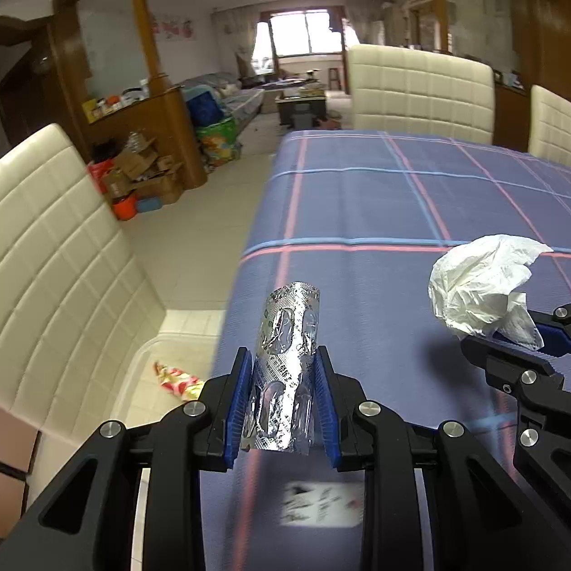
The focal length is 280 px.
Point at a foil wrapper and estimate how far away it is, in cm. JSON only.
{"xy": [276, 422], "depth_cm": 9.0}
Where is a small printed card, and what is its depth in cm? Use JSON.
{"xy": [309, 503], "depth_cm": 11.6}
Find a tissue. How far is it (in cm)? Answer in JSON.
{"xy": [472, 280], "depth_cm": 11.5}
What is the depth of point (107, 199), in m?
1.848
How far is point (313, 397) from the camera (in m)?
0.106
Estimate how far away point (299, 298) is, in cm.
12.5
